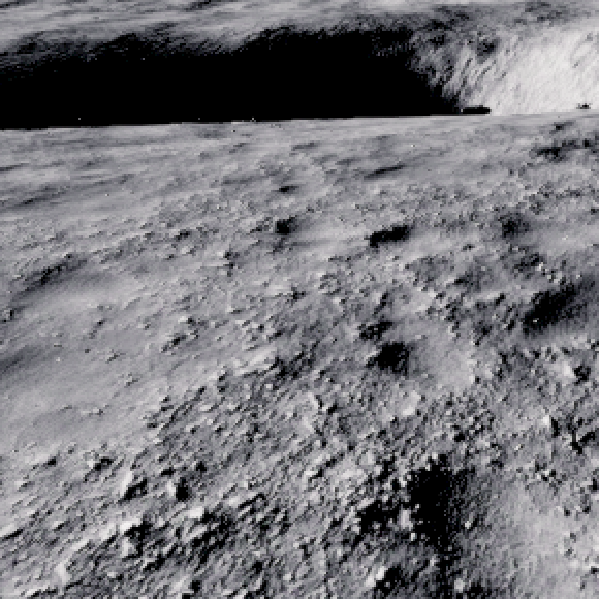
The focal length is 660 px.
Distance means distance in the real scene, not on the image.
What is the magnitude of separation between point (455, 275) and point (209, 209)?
3.06 m

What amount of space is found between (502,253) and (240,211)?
2.83 meters

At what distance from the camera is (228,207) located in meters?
7.29

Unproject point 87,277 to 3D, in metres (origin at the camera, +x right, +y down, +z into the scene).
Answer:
(-1.72, -0.15, 5.65)

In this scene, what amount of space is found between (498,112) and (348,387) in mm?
81871

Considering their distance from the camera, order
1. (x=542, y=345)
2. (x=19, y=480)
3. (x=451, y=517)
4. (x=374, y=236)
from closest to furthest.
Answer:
1. (x=451, y=517)
2. (x=19, y=480)
3. (x=542, y=345)
4. (x=374, y=236)

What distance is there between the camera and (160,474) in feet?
10.5

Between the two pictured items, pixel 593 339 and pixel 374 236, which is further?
pixel 374 236

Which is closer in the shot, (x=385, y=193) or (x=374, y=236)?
(x=374, y=236)

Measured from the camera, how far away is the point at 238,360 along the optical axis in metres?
4.20

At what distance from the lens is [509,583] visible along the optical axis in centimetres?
242

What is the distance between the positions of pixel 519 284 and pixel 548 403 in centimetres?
167

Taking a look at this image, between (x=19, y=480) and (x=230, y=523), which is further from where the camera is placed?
(x=19, y=480)

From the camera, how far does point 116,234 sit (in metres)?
6.65

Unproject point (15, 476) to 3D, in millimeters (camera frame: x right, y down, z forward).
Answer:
(-1389, 882, 3285)

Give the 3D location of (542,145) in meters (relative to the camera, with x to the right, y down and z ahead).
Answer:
(3.37, -2.08, 9.21)

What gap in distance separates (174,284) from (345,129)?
23.4 ft

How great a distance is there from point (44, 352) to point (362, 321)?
2124 mm

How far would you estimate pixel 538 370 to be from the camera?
3.84 m

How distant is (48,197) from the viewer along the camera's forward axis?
315 inches

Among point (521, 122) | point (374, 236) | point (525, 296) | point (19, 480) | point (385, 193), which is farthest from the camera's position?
point (521, 122)

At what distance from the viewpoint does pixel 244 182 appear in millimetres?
8179

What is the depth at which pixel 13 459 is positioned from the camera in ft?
11.2
